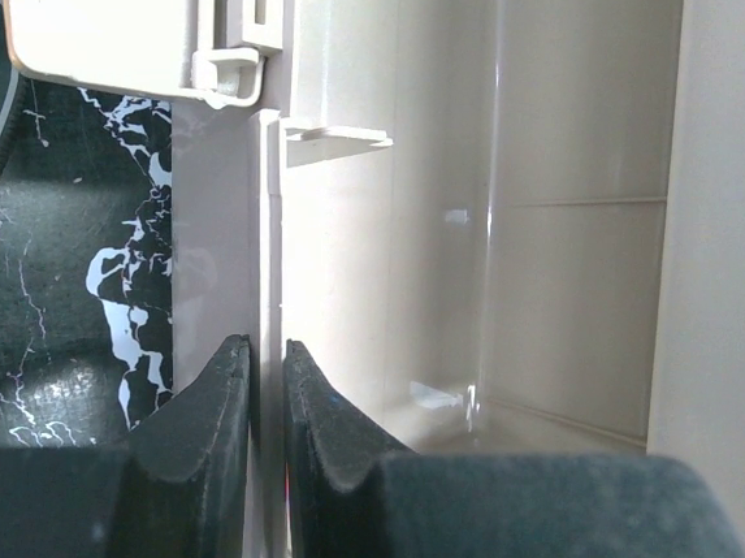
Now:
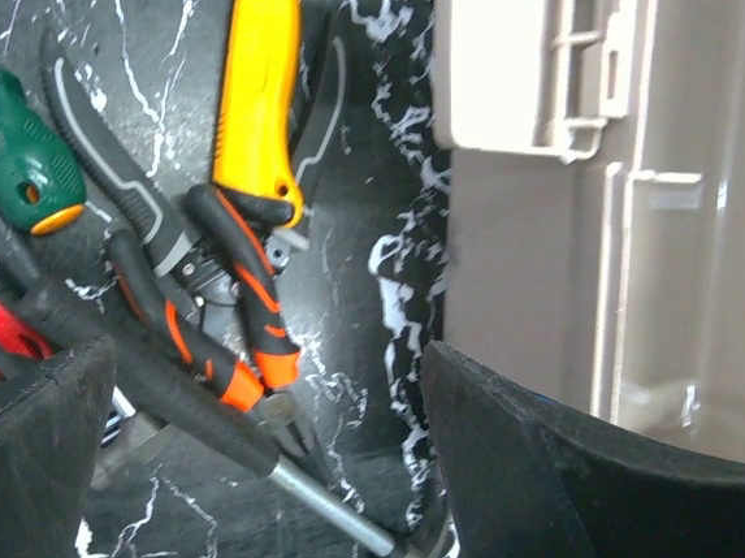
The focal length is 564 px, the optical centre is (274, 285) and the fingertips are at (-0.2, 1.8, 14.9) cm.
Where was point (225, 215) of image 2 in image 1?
out of view
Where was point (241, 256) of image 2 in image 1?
out of view
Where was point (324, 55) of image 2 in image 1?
out of view
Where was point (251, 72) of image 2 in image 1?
out of view
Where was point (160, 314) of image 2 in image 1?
out of view
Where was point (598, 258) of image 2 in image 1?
[258, 236]
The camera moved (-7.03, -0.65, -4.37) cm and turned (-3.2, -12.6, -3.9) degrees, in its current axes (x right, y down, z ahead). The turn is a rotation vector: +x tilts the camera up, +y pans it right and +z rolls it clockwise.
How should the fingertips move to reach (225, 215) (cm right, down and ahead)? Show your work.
Match in image 1: out of view, so can't triangulate
Depth by eye ~ 22.4 cm
Right of the camera = (x - centre x) * depth / focal length = (225 - 274) * 22.4 / 564 = -1.9 cm
Down from the camera = (y - centre y) * depth / focal length = (215 - 285) * 22.4 / 564 = -2.8 cm
From the fingertips = (right, down, depth) - fingertips = (-1.9, -2.8, 22.4) - (-0.2, 1.8, 14.9) = (-1.7, -4.6, 7.5) cm
Between the fingers? no
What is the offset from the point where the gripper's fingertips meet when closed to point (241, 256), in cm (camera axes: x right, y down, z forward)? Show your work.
Match in image 1: out of view, so can't triangulate
Depth by eye ~ 23.0 cm
Right of the camera = (x - centre x) * depth / focal length = (241 - 274) * 23.0 / 564 = -1.3 cm
Down from the camera = (y - centre y) * depth / focal length = (256 - 285) * 23.0 / 564 = -1.2 cm
From the fingertips = (right, down, depth) - fingertips = (-1.3, -1.2, 23.0) - (-0.2, 1.8, 14.9) = (-1.1, -3.0, 8.1) cm
Between the fingers? no
